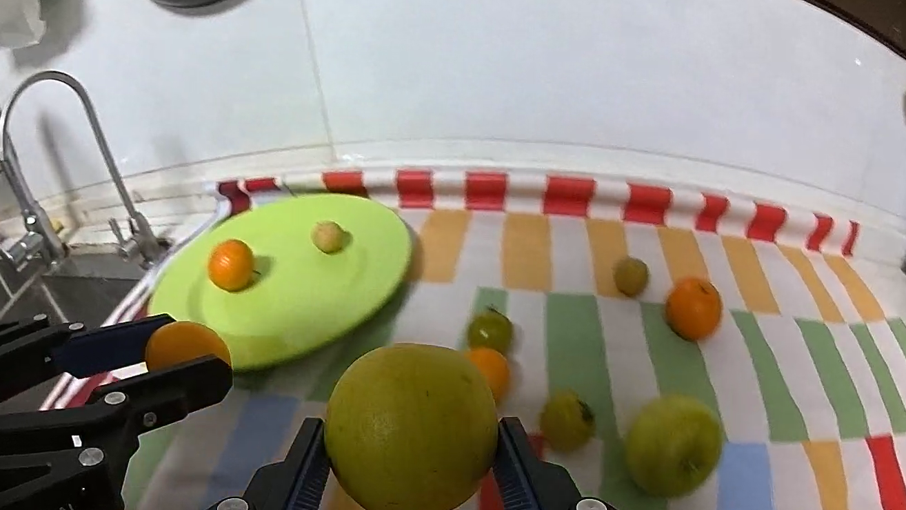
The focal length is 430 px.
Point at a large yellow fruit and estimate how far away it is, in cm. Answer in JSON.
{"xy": [410, 419], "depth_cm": 10.1}
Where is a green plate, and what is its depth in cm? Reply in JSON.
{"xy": [307, 297], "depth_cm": 30.8}
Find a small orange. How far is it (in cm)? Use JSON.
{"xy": [693, 303], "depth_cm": 22.7}
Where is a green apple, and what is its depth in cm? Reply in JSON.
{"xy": [674, 441], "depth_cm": 15.1}
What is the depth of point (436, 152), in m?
0.38
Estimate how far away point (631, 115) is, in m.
0.30
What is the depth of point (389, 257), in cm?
31.5
